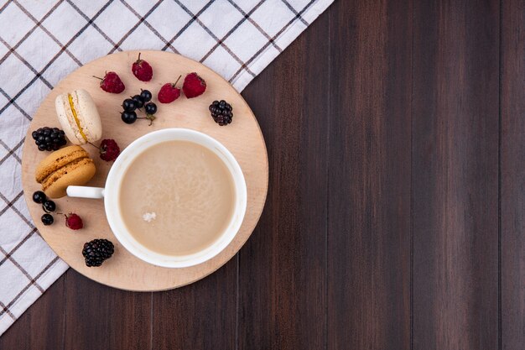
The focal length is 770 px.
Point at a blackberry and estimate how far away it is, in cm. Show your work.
Pixel: (49, 138)
Edges: (33, 138), (66, 141)
Apparent size = sqrt((66 - 33)^2 + (141 - 138)^2) = 33 px
True size ≈ 2.7 cm
Depth = focal length * true size / apparent size = 770 * 2.7 / 33 = 63.0 cm
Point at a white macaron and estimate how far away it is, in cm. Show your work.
Pixel: (79, 117)
Edges: (66, 92), (91, 141)
Apparent size = sqrt((91 - 66)^2 + (141 - 92)^2) = 55 px
True size ≈ 4.3 cm
Depth = focal length * true size / apparent size = 770 * 4.3 / 55 = 60.2 cm
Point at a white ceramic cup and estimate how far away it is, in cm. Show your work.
Pixel: (116, 189)
Edges: (67, 192), (245, 199)
Apparent size = sqrt((245 - 67)^2 + (199 - 192)^2) = 178 px
True size ≈ 13.6 cm
Depth = focal length * true size / apparent size = 770 * 13.6 / 178 = 58.8 cm
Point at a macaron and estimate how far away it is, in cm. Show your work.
Pixel: (64, 170)
Edges: (38, 183), (90, 158)
Apparent size = sqrt((90 - 38)^2 + (183 - 158)^2) = 58 px
True size ≈ 4.5 cm
Depth = focal length * true size / apparent size = 770 * 4.5 / 58 = 59.7 cm
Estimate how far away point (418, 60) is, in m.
0.726
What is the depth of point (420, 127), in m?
0.726
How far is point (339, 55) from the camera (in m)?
0.721
